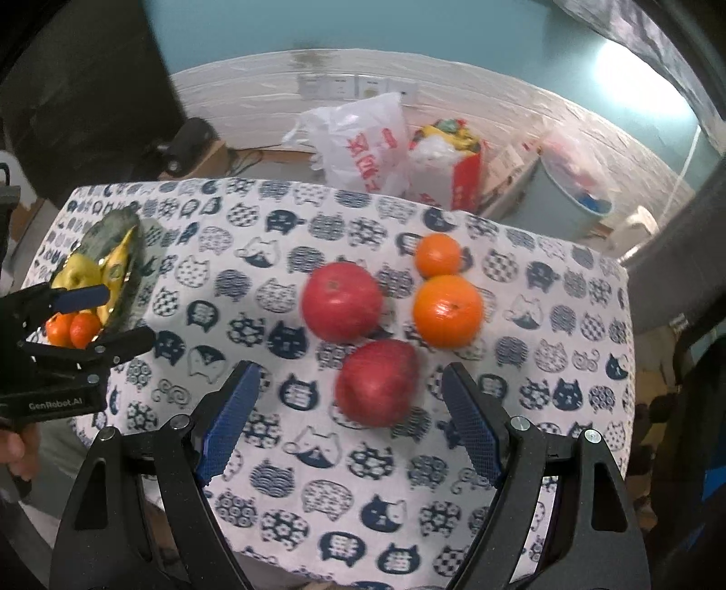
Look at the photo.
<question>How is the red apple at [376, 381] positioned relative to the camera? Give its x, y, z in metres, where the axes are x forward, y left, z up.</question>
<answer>[0.188, -0.018, -0.062]</answer>
